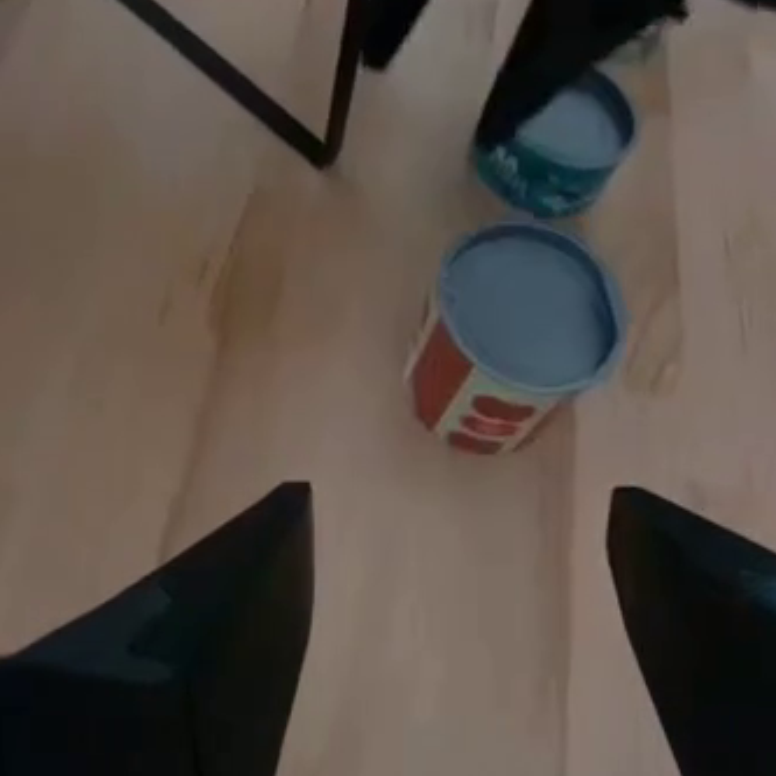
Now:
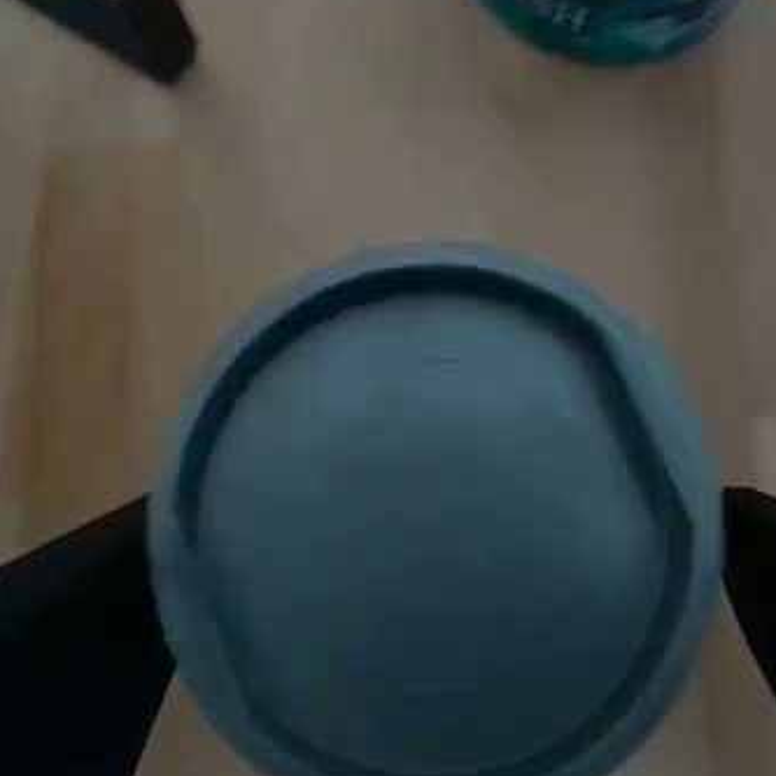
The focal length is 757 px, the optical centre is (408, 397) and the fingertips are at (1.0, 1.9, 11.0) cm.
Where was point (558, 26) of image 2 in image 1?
[513, 189]
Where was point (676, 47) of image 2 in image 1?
[564, 213]
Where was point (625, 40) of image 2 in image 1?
[542, 203]
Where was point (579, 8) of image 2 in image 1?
[524, 181]
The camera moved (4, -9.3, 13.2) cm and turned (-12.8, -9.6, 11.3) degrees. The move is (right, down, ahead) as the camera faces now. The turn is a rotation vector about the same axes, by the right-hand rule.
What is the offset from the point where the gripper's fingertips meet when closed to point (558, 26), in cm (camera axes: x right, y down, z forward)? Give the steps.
Match in image 1: (513, 189)
Lens distortion: small
Corrected for the turn = (513, 189) rotated by (12.8, 9.6, -11.3) degrees = (596, -52)
Disparity in y = -52 - 26 = -78 px
Pixels from centre = -52 - 397 = -449 px
Depth = (focal length * move down - pixels from centre * move ahead) / disparity = (757 * (-9.3) - (-449) * 13.2) / (-78) = (-7040.1 - (-5926.8)) / (-78) = -1113.3 / (-78) = 14.3 cm
Right of the camera = (x - centre x) * depth / focal length = (558 - 408) * 14.3 / 757 = 2.8 cm
Down from the camera = (y - centre y) * depth / focal length = (26 - 397) * 14.3 / 757 = -7.0 cm
Offset = (right, down, depth) - fingertips = (2.8, -7.0, 14.3) - (1.0, 1.9, 11.0) = (1.8, -8.9, 3.3) cm
Between the fingers? no
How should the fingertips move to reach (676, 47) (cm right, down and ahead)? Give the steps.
Match in image 1: (564, 213)
Lens distortion: small
Corrected for the turn = (564, 213) rotated by (12.8, 9.6, -11.3) degrees = (659, -40)
Disparity in y = -40 - 47 = -87 px
Pixels from centre = -40 - 397 = -437 px
Depth = (focal length * move down - pixels from centre * move ahead) / disparity = (757 * (-9.3) - (-437) * 13.2) / (-87) = (-7040.1 - (-5768.4)) / (-87) = -1271.7 / (-87) = 14.6 cm
Right of the camera = (x - centre x) * depth / focal length = (676 - 408) * 14.6 / 757 = 5.2 cm
Down from the camera = (y - centre y) * depth / focal length = (47 - 397) * 14.6 / 757 = -6.8 cm
Offset = (right, down, depth) - fingertips = (5.2, -6.8, 14.6) - (1.0, 1.9, 11.0) = (4.2, -8.7, 3.6) cm
Between the fingers? no
